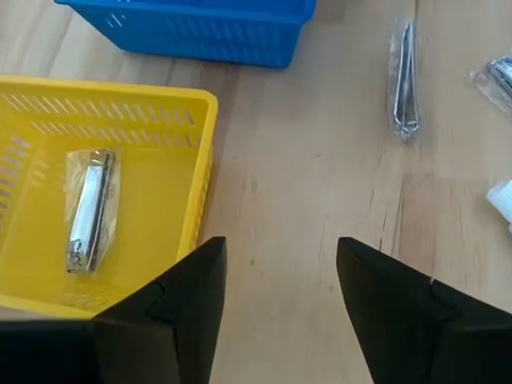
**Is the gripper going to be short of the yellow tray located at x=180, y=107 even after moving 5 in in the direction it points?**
Nope

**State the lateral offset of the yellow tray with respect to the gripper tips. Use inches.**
2 left

